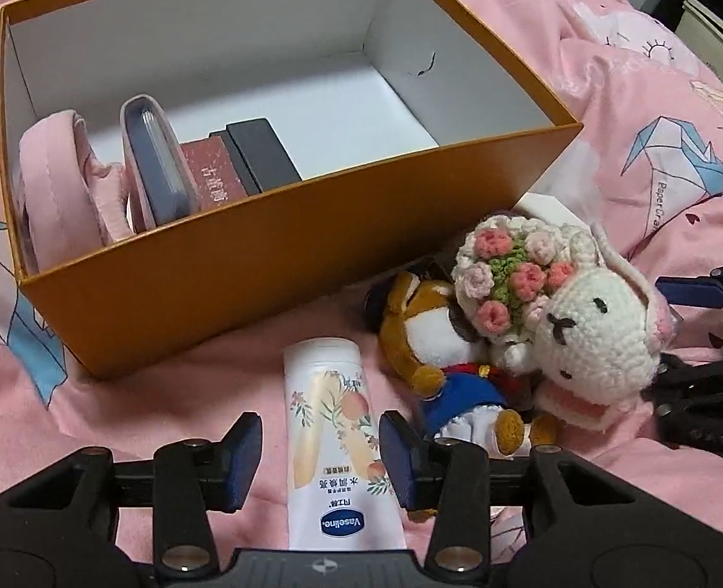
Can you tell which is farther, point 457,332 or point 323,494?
point 457,332

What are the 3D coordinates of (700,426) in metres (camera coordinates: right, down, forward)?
(0.157, 0.058, 0.164)

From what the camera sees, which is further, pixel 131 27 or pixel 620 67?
pixel 620 67

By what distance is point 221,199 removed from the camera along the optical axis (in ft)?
0.619

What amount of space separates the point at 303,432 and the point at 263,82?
280 millimetres

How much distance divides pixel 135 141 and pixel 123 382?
123 millimetres

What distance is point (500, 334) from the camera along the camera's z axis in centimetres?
22.2

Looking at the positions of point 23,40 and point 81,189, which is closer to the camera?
point 81,189

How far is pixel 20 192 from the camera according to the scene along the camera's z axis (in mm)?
142

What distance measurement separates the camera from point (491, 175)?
25.0 cm

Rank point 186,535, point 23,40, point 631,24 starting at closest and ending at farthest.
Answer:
point 186,535
point 23,40
point 631,24

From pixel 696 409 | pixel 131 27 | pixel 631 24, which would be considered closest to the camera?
pixel 696 409

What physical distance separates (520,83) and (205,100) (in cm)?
23.3

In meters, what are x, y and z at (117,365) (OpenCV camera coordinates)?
(-0.123, 0.036, 0.209)

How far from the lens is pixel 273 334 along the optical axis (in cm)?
25.7

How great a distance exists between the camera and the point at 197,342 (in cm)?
24.0

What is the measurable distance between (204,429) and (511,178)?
227 mm

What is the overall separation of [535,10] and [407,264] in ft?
1.037

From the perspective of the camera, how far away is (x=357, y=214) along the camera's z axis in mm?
212

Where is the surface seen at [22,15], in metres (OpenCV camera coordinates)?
(-0.206, -0.180, 0.191)

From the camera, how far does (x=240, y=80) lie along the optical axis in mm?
344

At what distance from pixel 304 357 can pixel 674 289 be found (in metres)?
0.235

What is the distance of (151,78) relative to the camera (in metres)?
0.305
